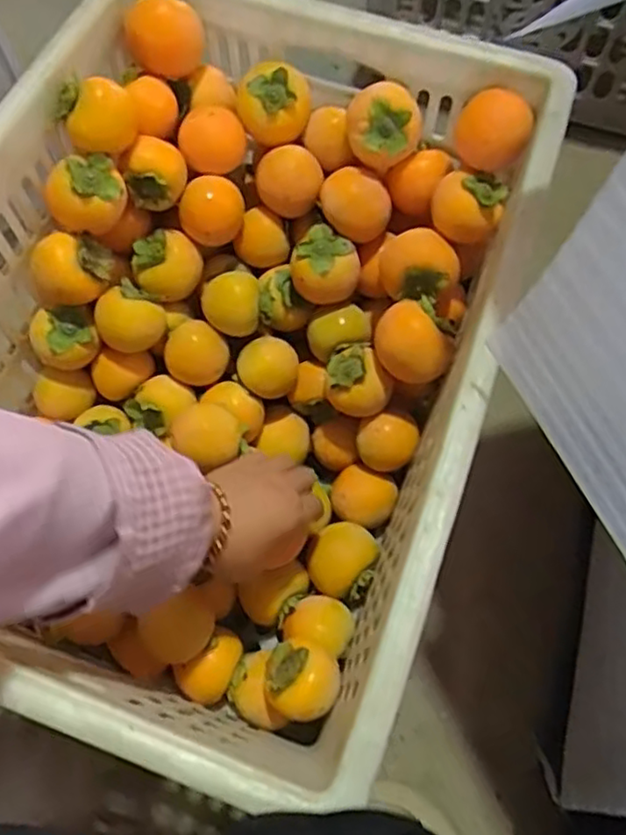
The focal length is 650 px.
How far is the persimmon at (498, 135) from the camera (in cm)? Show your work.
Edges: (493, 87), (493, 173)
True size ≈ 6.7 cm
Apparent size = 173 − 87 = 86 px
Distance from the camera = focal length × true size ÷ apparent size = 650 × 6.7 ÷ 86 = 50.6 cm
